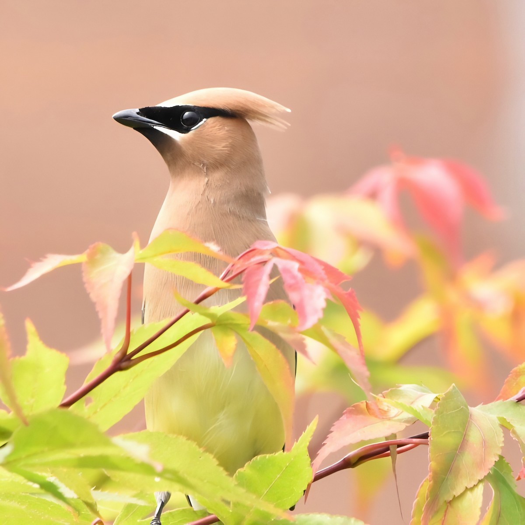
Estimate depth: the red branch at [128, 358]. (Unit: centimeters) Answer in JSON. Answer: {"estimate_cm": 23.1}
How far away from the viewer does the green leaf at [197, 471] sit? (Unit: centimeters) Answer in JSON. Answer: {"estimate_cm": 21.9}
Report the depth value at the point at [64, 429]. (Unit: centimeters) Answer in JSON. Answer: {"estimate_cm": 20.9}
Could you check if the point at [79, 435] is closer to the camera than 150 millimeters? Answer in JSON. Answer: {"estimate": false}
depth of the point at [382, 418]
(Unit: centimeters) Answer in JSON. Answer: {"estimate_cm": 24.6}
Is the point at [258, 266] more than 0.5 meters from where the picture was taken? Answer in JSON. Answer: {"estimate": false}
